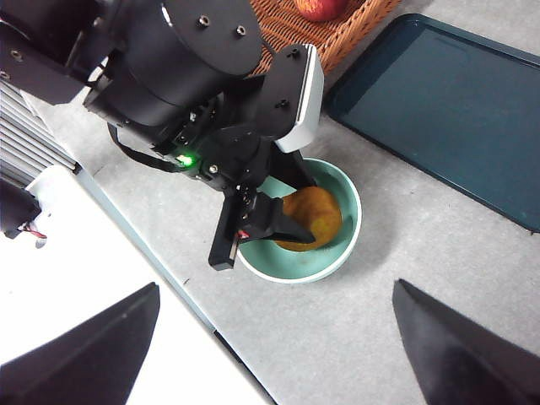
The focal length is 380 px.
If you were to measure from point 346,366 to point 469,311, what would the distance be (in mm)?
112

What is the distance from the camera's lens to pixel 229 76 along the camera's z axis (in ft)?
0.613

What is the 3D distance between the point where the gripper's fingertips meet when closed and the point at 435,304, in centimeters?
4.7

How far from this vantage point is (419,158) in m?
0.378

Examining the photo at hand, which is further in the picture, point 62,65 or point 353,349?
point 353,349

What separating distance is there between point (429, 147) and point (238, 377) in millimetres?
288

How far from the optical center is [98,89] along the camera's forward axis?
199 mm

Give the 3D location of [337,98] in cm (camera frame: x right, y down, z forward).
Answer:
(7.1, -12.0, 44.2)

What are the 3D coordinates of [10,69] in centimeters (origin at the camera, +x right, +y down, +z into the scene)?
(-13.1, -6.5, 18.7)

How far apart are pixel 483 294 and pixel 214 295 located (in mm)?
247

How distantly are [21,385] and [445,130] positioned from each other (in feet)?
1.298

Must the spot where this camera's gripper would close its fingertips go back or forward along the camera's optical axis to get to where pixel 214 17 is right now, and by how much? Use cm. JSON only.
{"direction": "forward", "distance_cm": 5.8}

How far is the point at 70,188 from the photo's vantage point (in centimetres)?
52.1

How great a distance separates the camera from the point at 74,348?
0.082 metres

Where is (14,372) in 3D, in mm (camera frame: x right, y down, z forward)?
(-51, 33, 73)

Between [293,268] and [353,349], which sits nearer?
[353,349]

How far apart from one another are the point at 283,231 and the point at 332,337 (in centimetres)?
11.6

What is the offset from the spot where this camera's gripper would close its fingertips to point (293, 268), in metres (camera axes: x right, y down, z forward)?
(0.015, 0.034, 0.237)

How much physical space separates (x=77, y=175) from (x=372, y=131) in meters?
0.405

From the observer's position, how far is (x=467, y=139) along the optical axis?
37.2 cm

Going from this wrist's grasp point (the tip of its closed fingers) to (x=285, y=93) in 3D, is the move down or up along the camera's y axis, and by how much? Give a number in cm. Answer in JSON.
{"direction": "up", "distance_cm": 9.3}

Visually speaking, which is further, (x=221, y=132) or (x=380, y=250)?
(x=380, y=250)

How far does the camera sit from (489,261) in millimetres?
326

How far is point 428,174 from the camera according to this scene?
0.374m

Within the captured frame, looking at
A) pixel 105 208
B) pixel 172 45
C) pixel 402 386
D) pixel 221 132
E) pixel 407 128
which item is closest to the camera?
pixel 172 45

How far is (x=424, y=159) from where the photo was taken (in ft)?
1.233

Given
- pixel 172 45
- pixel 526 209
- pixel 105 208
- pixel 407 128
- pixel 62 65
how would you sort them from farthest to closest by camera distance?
pixel 105 208, pixel 407 128, pixel 526 209, pixel 62 65, pixel 172 45
